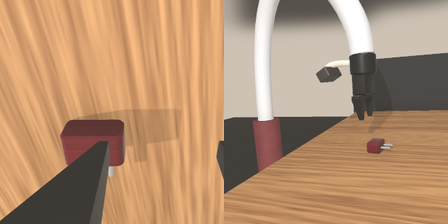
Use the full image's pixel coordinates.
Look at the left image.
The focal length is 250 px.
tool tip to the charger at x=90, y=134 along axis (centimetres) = 4.1
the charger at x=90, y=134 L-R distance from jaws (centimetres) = left by 4.3
